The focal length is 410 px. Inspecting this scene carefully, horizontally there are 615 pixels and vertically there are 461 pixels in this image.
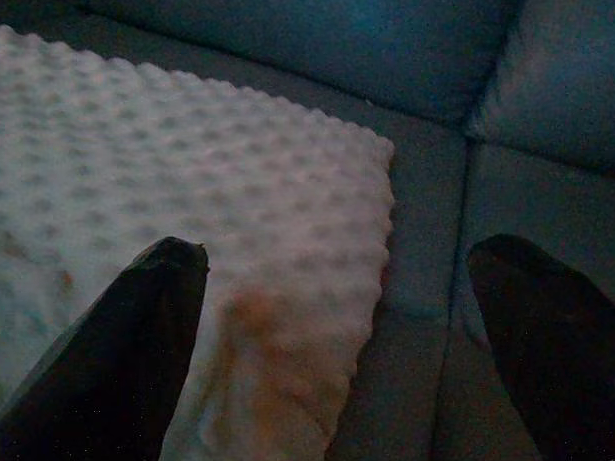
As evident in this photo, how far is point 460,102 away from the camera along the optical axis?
0.428 metres

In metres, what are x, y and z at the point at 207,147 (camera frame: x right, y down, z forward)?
(-0.057, -0.047, 0.229)

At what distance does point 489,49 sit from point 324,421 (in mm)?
404

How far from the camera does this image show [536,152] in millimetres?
418

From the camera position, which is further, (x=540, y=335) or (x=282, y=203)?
(x=282, y=203)

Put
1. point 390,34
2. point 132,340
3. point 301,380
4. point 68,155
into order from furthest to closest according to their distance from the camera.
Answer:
point 390,34
point 68,155
point 301,380
point 132,340

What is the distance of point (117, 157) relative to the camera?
0.207 meters

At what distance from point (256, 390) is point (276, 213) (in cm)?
9.1

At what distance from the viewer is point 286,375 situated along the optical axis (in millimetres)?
140

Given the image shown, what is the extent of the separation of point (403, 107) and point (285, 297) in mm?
339

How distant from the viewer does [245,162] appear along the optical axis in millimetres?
226

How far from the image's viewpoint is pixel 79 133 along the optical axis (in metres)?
0.221

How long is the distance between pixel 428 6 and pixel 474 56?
6.9cm

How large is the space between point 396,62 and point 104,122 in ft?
1.002

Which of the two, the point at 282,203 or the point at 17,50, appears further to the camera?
the point at 17,50

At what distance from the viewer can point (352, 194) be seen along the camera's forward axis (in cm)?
23.5

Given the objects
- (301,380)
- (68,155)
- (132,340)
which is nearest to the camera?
(132,340)

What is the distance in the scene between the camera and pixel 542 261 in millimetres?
81

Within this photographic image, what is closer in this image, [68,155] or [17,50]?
[68,155]

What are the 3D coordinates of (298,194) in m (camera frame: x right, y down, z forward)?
(-0.005, -0.019, 0.216)

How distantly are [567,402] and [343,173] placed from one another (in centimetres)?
19.2

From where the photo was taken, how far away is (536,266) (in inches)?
3.11

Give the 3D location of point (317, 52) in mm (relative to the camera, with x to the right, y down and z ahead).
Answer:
(11, -193, 433)
